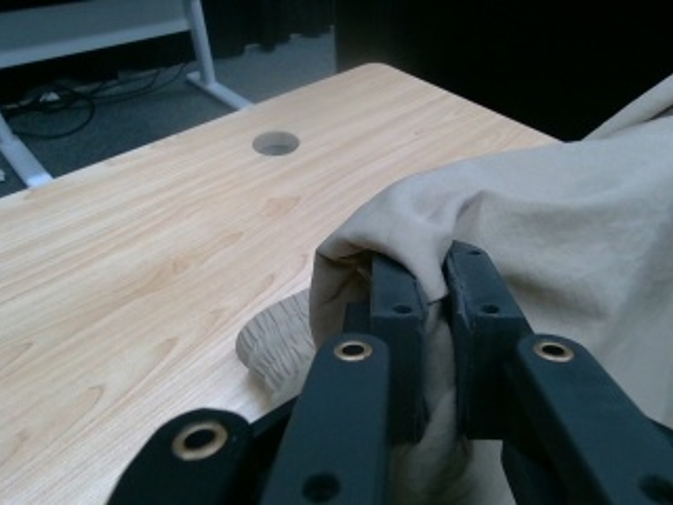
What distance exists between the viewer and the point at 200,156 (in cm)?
48.3

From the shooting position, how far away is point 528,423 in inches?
2.61

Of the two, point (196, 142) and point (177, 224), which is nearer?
point (177, 224)

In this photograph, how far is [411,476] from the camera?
0.268ft

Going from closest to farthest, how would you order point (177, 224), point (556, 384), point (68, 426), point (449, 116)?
point (556, 384) → point (68, 426) → point (177, 224) → point (449, 116)

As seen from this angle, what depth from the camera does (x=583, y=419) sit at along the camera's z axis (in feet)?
0.17

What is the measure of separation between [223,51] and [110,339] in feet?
7.42

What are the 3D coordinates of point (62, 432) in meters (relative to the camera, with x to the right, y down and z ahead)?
(-0.157, 0.104, 0.278)

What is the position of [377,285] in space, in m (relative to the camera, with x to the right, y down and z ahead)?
(0.008, 0.006, 0.088)

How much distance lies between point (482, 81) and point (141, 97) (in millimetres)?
1493

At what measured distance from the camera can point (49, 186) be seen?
0.45 metres

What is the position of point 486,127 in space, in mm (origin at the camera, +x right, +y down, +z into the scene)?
(182, -151, 536)

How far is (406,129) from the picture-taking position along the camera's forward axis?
1.738 ft

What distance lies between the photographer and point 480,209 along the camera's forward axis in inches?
4.22

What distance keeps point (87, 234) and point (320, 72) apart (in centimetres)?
198.7

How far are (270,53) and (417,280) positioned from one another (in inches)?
98.16

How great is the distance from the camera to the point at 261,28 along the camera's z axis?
2340 millimetres

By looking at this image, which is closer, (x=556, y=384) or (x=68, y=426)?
(x=556, y=384)

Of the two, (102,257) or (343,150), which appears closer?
(102,257)

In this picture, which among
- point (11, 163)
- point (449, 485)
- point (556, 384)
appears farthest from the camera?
point (11, 163)

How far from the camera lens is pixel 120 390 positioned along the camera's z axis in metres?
0.30

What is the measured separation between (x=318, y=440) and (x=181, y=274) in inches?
13.09

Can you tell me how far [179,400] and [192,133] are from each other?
0.32 meters
